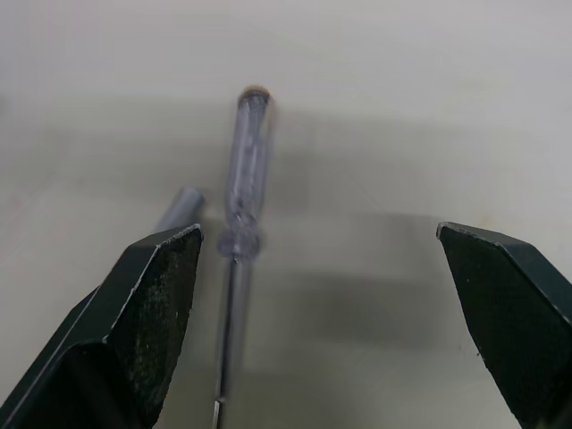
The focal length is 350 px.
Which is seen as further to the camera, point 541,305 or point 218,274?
point 218,274

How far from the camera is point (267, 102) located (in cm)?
12.0

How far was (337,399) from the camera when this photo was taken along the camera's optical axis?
9.1 cm

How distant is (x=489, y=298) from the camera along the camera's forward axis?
76mm

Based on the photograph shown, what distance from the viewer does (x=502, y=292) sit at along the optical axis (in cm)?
7.1

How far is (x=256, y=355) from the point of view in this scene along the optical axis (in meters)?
0.094

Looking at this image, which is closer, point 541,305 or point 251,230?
point 541,305

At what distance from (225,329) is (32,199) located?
0.079 meters

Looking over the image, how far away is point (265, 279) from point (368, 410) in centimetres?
4.4

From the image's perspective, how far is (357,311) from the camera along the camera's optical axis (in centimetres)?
9.8

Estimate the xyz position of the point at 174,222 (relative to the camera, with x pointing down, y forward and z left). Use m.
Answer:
(0.002, 0.106, 0.034)

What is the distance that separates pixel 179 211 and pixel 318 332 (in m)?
0.054

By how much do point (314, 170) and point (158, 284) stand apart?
2.50 inches

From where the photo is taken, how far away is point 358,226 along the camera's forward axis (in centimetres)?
10.8

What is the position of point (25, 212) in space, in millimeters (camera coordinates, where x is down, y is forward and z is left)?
(-1, 112, 85)

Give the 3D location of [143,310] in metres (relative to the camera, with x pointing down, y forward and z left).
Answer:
(0.018, 0.064, 0.026)

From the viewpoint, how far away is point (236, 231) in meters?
0.105

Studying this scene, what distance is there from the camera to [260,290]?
0.100m

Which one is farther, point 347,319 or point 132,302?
point 347,319

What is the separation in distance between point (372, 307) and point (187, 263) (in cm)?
5.3

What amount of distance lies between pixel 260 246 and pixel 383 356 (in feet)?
0.152
